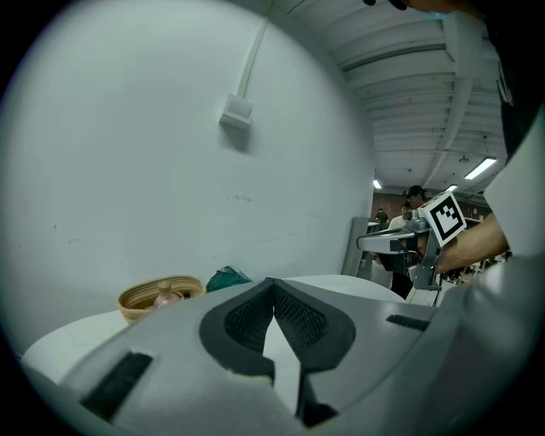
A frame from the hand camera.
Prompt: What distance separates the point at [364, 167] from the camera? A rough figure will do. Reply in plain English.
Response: 115 centimetres or so.

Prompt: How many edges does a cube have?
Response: Twelve edges

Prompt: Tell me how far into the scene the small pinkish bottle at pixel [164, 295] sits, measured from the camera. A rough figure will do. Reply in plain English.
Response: The camera is 22 centimetres from the small pinkish bottle at pixel [164, 295].

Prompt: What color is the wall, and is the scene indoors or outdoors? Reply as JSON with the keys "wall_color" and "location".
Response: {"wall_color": "white", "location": "indoors"}

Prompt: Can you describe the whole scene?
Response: A gripper with dark jaws points toward a white table set against a plain wall, where a tan basket and a dark teal item sit. On the right, someone's arm is near a device carrying a black and white square marker. Other people are visible in the background of a large room with ceiling lights.

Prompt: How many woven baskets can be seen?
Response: There is one woven basket in view.

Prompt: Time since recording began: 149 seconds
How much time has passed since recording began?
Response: 149 seconds

